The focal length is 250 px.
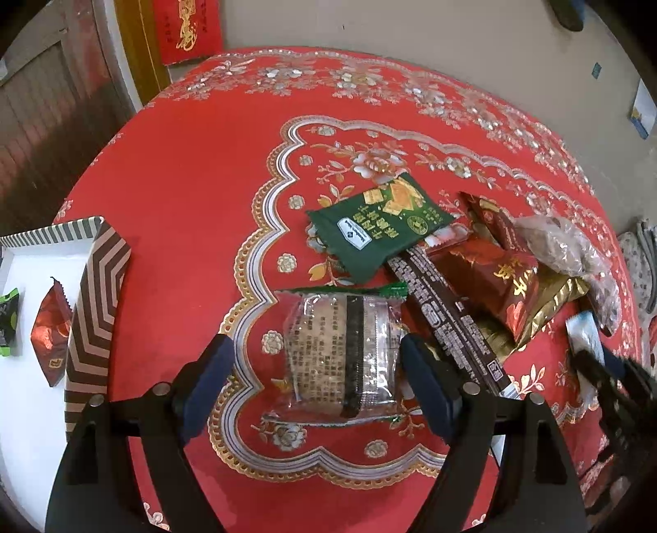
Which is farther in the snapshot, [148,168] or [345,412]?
[148,168]

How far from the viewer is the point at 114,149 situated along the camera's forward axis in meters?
0.195

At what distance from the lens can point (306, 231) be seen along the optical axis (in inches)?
6.07

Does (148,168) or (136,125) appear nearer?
(148,168)

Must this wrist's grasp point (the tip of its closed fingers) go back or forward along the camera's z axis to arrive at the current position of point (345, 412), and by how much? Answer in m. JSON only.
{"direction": "back", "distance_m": 0.038}

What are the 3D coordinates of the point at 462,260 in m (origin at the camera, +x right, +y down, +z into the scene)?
(0.083, -0.005, 0.128)

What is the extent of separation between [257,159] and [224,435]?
0.188 metres

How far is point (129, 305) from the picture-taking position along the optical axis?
0.125 metres

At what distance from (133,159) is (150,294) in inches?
6.21

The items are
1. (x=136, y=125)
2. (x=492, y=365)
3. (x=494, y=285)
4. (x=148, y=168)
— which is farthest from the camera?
(x=136, y=125)

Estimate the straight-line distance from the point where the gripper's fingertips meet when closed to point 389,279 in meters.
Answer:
0.053

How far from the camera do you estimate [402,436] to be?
4.10 inches

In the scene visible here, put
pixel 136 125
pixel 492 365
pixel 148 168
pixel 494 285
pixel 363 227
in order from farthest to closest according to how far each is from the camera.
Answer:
pixel 136 125, pixel 148 168, pixel 363 227, pixel 494 285, pixel 492 365

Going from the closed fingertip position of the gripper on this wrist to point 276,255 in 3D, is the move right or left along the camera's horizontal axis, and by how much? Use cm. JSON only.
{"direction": "left", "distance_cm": 2.3}

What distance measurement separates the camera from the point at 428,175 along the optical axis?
18.9 cm

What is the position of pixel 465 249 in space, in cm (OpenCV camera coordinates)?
(8.9, -1.2, 13.2)

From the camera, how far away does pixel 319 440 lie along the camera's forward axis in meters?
0.103

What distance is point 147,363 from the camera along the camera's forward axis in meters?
0.111

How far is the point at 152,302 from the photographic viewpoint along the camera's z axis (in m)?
0.127

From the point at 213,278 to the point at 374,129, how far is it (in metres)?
0.195

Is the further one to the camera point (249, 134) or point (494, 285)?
point (249, 134)

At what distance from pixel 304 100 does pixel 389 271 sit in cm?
21.2

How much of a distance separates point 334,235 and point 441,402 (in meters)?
0.101

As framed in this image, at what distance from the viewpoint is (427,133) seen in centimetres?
22.2

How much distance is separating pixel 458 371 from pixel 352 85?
1.082 feet

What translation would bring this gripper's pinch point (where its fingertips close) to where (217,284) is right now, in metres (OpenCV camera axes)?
(-0.056, -0.026, 0.005)

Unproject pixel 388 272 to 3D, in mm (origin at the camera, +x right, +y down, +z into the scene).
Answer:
(42, 2, 143)
